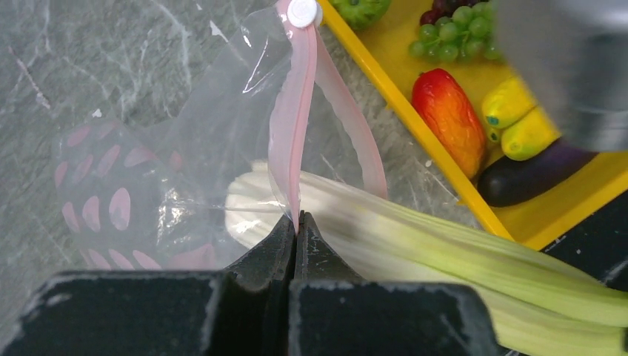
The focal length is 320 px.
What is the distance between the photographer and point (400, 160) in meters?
0.351

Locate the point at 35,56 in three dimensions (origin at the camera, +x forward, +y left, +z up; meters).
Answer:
(0.403, 0.354, 0.157)

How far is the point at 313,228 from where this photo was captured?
0.385 feet

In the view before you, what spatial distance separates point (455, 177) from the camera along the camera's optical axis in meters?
0.285

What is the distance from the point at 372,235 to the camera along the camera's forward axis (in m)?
0.156

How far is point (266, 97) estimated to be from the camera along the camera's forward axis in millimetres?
375

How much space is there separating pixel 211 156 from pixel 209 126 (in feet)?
0.117

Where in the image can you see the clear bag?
(185,147)

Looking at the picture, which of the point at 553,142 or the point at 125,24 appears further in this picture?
the point at 125,24

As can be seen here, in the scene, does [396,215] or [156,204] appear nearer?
[396,215]

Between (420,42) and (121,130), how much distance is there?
1.183ft

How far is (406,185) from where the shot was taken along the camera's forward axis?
34.8 cm

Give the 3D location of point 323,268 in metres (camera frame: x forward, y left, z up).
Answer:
(0.082, -0.003, -0.023)

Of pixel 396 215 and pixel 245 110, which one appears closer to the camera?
pixel 396 215

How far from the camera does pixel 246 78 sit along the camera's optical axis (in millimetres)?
375

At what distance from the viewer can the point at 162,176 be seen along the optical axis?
0.379 metres

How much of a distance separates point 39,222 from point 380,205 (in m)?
0.429
